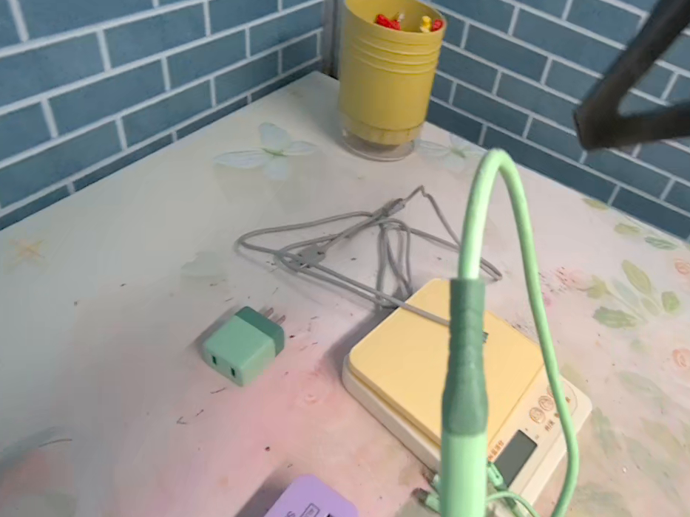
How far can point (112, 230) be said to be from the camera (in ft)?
1.670

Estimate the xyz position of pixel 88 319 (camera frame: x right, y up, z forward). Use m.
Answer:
(-0.188, -0.043, 0.443)

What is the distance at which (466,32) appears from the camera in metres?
0.675

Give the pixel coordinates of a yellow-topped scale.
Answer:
(436, 360)

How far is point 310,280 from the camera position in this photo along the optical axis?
0.484 metres

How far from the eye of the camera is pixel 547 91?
0.649 metres

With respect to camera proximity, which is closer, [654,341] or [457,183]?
[654,341]

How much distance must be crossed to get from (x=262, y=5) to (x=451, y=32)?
25.0 cm

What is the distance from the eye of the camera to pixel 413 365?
0.384 m

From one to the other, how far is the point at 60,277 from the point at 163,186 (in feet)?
0.423

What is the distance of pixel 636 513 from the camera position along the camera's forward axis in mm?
343

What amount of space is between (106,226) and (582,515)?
467mm

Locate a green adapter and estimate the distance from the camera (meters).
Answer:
(242, 346), 0.402 meters

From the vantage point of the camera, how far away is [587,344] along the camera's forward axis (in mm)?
452

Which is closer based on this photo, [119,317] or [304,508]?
[304,508]

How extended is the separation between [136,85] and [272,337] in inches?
11.86

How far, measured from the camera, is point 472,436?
8.4cm

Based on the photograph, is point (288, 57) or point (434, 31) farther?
point (288, 57)

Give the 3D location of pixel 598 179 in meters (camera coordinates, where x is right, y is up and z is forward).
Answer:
(0.375, 0.108, 0.669)
